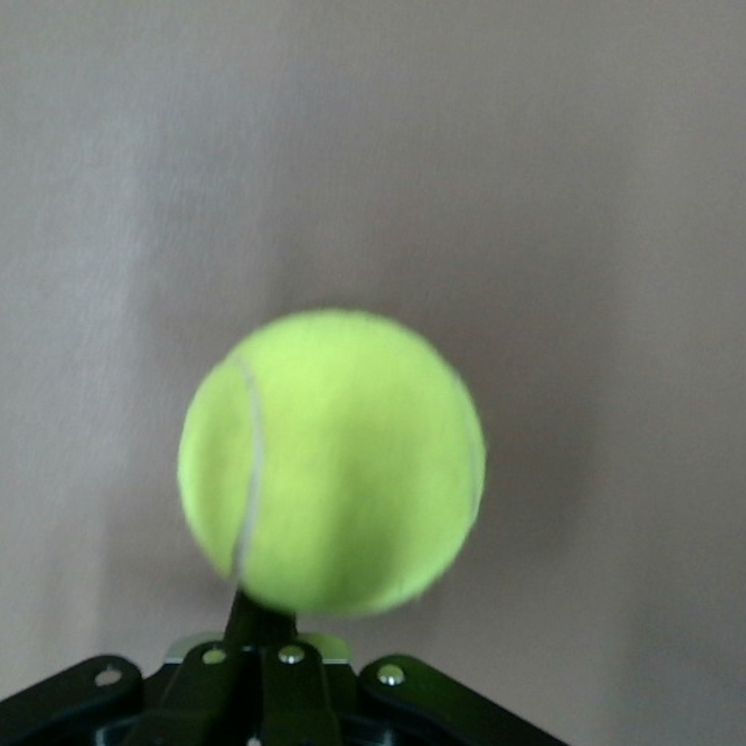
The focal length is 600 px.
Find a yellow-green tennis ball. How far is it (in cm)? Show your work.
Location: (333, 454)
Edge pixels: (179, 462), (484, 462)
Size in the image = 484 - 179 = 305 px
True size ≈ 6.4 cm
Distance from the camera = focal length × true size / size in the image = 600 × 6.4 / 305 = 12.6 cm
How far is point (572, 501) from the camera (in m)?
0.147
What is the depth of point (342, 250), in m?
0.135
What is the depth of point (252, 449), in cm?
11.8
